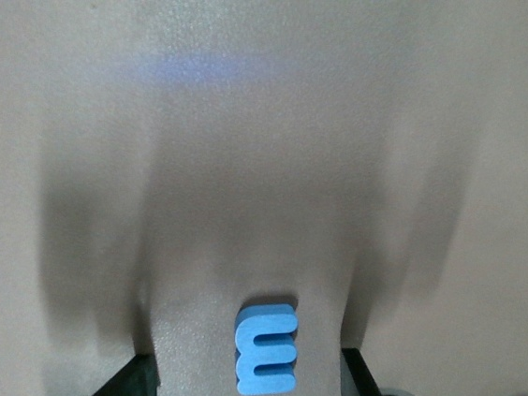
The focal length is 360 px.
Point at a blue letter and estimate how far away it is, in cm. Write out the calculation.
Pixel: (267, 347)
Edges: (266, 304), (266, 394)
Apparent size = 394 − 304 = 90 px
Actual size ≈ 3.7 cm
Depth = focal length × actual size / apparent size = 360 × 3.7 / 90 = 14.8 cm
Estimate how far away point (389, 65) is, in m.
0.122
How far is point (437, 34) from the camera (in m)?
0.121
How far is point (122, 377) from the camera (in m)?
0.127
